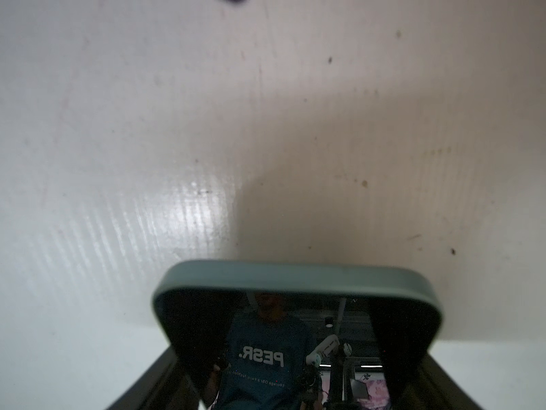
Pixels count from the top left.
range to point (534, 377): 9.4 cm.
point (149, 168) z-depth: 7.5 cm.
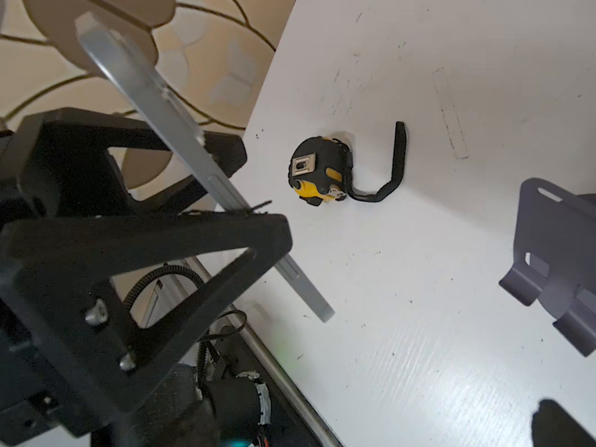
range to point (87, 120): 18.8 cm.
point (195, 56) z-depth: 56.1 cm.
